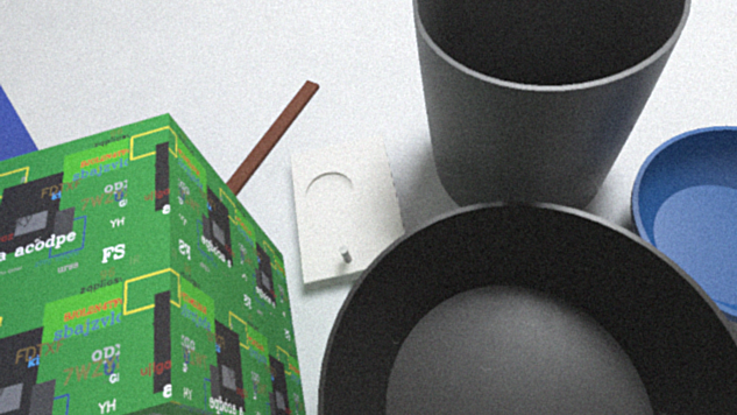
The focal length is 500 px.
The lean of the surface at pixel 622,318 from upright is 20°.
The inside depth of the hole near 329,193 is 0.3 centimetres.
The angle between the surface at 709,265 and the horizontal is 0°.
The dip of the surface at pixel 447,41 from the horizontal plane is 89°.
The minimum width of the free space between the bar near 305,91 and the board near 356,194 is 1.9 centimetres.
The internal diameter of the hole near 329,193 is 2.8 centimetres.
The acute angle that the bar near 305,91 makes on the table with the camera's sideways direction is 59°.
